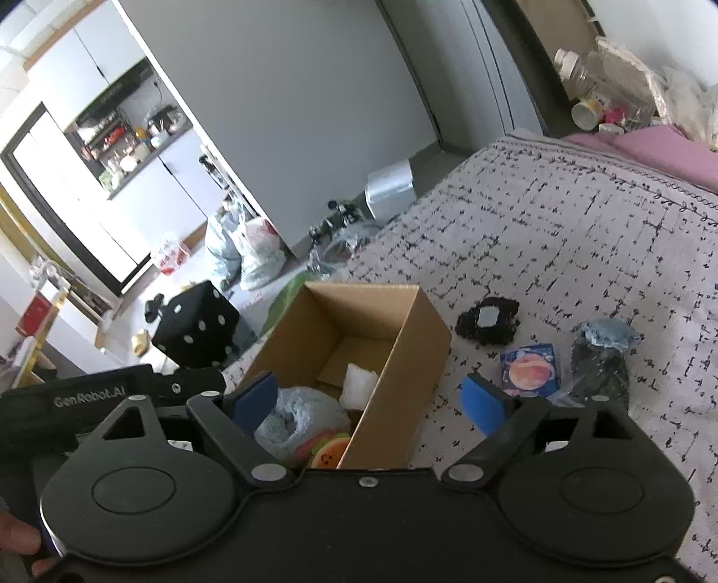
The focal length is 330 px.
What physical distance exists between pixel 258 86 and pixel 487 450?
1338 millimetres

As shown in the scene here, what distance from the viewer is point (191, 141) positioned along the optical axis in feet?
6.320

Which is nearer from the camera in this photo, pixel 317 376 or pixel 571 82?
pixel 317 376

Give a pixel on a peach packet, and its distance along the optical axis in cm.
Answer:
(532, 368), 26.1 cm

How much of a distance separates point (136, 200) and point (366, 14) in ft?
6.357

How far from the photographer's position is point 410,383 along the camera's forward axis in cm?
26.4

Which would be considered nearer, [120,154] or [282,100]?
[282,100]

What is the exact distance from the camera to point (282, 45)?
98.3cm

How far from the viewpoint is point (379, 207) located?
4.244 feet

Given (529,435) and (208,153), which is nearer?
(529,435)

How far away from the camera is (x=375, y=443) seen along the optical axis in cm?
22.9

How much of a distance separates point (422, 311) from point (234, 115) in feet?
3.813

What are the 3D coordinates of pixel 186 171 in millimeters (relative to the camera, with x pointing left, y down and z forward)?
(1288, -877, 2013)

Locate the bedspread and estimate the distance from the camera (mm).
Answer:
(561,224), 361 mm

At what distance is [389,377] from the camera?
242mm

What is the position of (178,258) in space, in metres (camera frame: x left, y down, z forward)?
(1.350, -0.257, 2.102)

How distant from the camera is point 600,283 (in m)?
0.293

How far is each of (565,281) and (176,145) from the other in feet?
7.956

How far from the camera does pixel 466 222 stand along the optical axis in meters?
0.444
